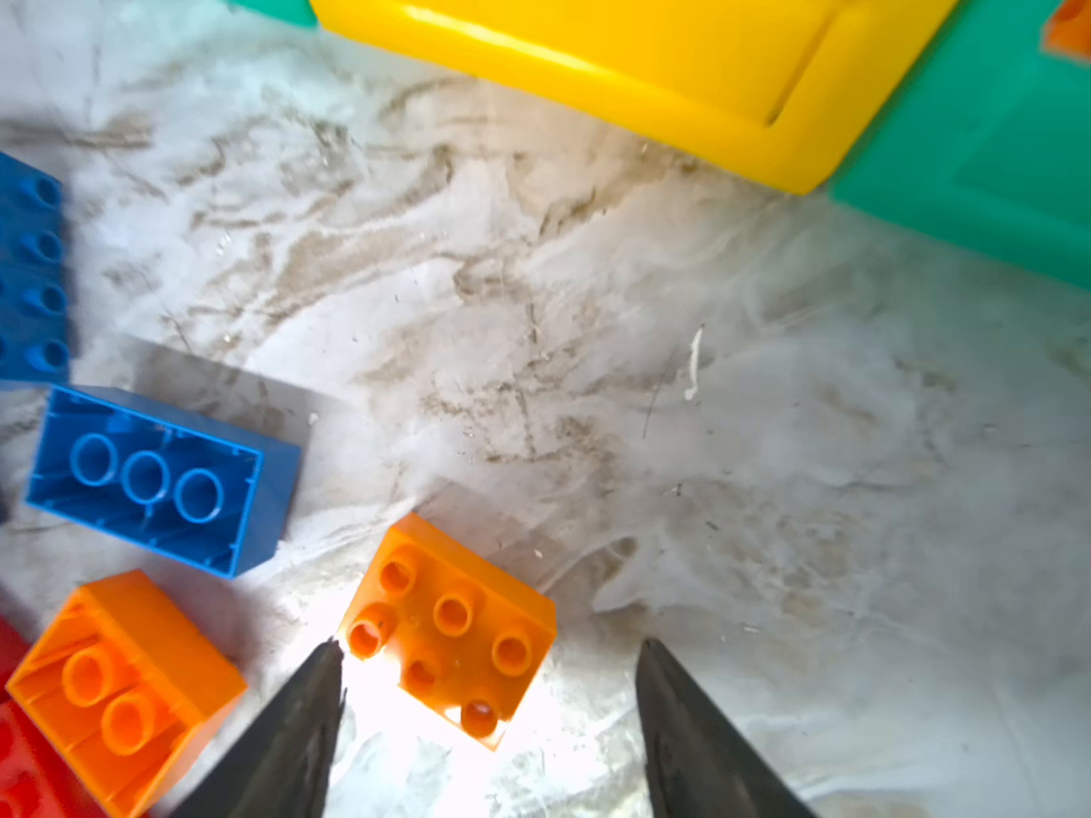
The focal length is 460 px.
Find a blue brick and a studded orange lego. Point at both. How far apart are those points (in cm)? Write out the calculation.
Blue brick: at (183, 484), depth ≈ 12.1 cm
Studded orange lego: at (442, 615), depth ≈ 10.6 cm
Difference across the image ≈ 7.5 cm
Depth difference = 12.1 - 10.6 = 1.5 cm
Total distance = √(difference across the image² + depth difference²) = √(7.5² + 1.5²) = 7.6 cm
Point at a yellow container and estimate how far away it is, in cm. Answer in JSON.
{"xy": [756, 83], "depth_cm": 8.7}
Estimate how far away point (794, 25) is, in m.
0.082
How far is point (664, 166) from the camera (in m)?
0.128
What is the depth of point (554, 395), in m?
0.130
